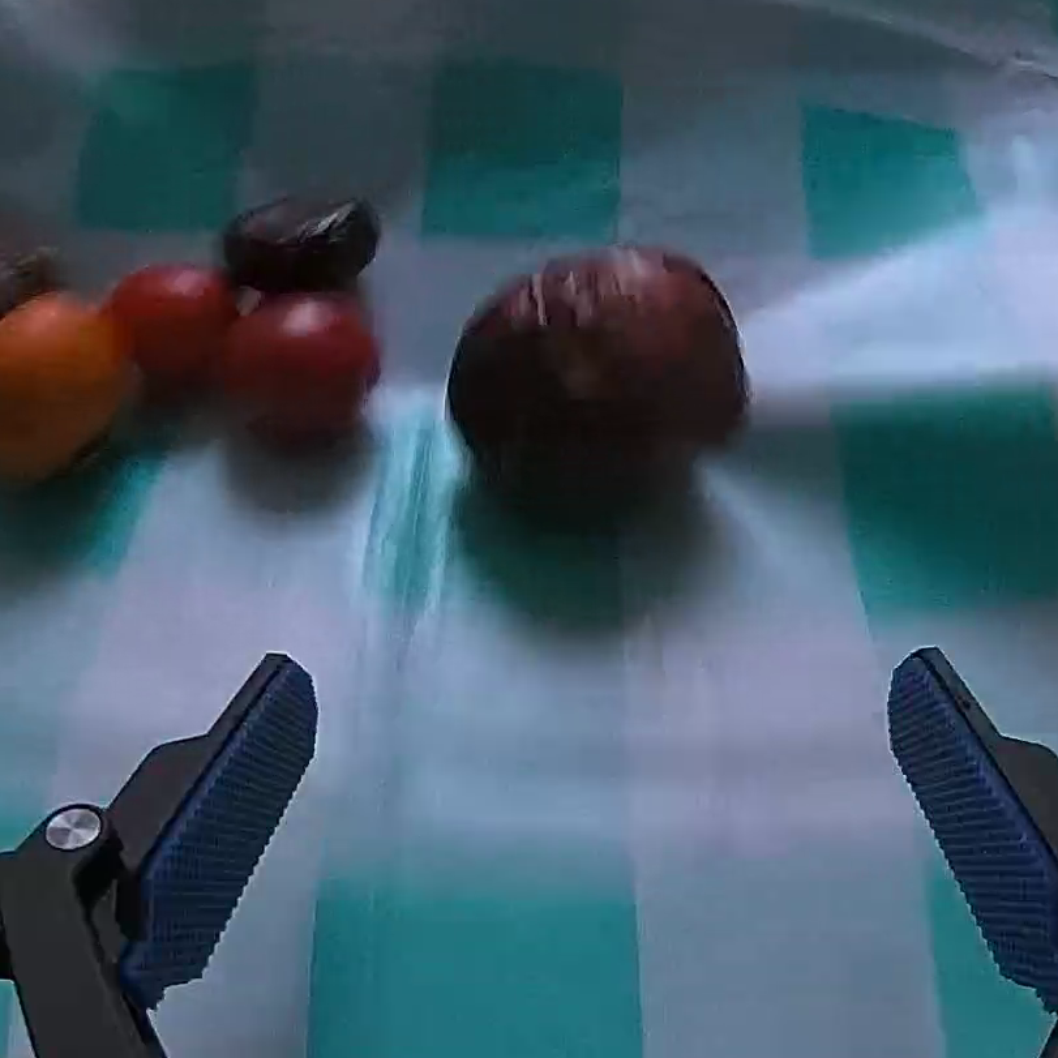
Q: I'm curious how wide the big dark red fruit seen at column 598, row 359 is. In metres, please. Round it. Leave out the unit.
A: 0.06
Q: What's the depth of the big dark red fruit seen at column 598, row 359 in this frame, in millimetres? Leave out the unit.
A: 157
